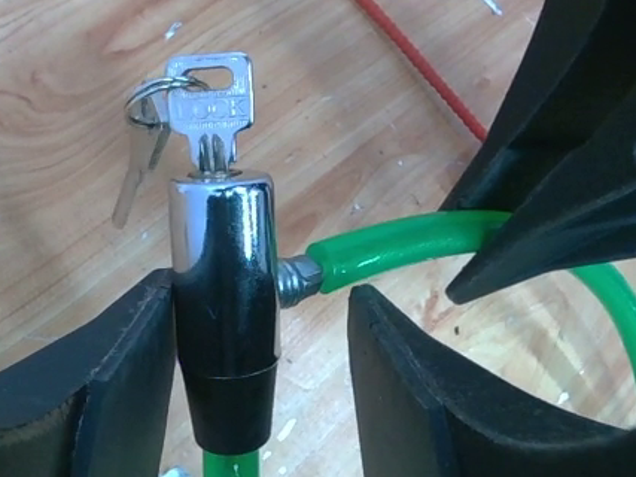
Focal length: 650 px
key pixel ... 212,115
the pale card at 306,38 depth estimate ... Pale card not visible
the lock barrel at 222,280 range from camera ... 0.126 m
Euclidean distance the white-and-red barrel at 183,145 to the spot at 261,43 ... Can't see any white-and-red barrel
